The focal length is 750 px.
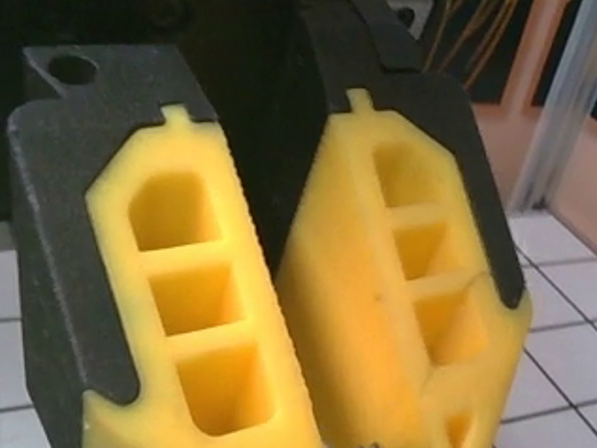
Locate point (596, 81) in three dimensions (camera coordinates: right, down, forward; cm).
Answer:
(35.8, -17.0, 89.2)

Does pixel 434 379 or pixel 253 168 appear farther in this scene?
pixel 253 168

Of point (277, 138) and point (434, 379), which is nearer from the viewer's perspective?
point (434, 379)

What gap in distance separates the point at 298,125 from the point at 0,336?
52.6 cm

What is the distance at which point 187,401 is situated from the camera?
0.302 feet

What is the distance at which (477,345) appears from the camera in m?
0.107

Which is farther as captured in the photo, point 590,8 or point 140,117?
point 590,8

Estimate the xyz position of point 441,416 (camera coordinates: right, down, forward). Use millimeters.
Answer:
(20, 26, 98)

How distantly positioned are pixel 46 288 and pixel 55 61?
0.033 m

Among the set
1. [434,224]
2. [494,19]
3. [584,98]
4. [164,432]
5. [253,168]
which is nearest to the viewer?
[164,432]

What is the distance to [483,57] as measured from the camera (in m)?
0.857

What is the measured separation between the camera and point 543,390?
623mm

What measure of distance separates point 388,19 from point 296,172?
0.099 ft

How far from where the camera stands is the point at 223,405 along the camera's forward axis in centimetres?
9.7

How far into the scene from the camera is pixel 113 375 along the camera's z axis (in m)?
0.084

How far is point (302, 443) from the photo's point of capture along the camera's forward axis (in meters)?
0.089

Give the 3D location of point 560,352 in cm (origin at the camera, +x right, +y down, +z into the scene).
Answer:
(24.7, 12.1, 67.6)

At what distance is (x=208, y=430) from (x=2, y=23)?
0.062 metres

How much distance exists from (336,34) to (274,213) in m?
0.032

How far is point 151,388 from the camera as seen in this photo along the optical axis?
0.280ft

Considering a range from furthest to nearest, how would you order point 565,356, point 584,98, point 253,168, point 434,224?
point 584,98, point 565,356, point 253,168, point 434,224

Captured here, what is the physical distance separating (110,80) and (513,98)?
2.817 feet

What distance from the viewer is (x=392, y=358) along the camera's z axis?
102 millimetres
